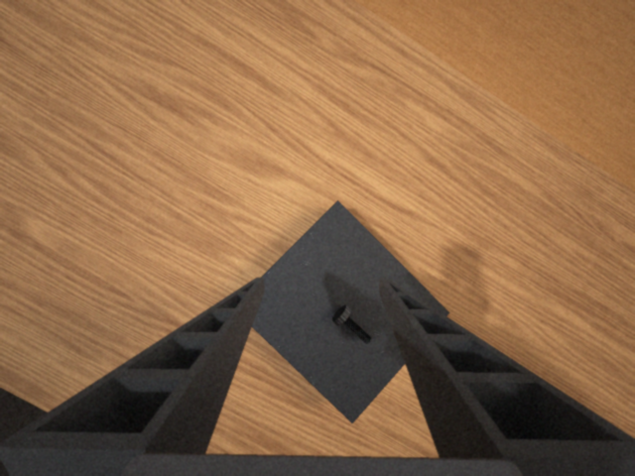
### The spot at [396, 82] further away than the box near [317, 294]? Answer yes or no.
Yes

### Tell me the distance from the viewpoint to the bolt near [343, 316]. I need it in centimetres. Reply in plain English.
Measured from the camera, the bolt near [343, 316] is 21.2 cm away.

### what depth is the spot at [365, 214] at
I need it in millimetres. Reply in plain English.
Measured from the camera, the spot at [365, 214] is 283 mm away.

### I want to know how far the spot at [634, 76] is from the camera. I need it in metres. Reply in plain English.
Along the camera's viewing axis, the spot at [634, 76] is 1.370 m out.

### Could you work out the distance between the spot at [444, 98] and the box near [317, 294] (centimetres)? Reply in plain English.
The segment joining the spot at [444, 98] and the box near [317, 294] has a length of 28.5 cm.

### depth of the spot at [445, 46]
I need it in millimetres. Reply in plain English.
The range from the camera to the spot at [445, 46] is 1272 mm.

